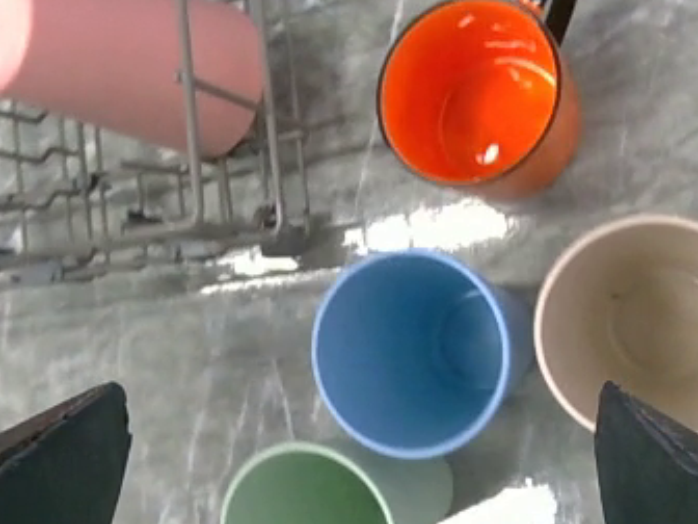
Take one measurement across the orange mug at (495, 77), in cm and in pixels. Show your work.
Physical size: about 8.9 cm
Edges: (380, 79), (569, 76)
Size in the image = sqrt((569 - 380)^2 + (79 - 76)^2) = 189 px
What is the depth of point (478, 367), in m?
0.456
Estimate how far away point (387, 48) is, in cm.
47.9
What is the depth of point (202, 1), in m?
0.424
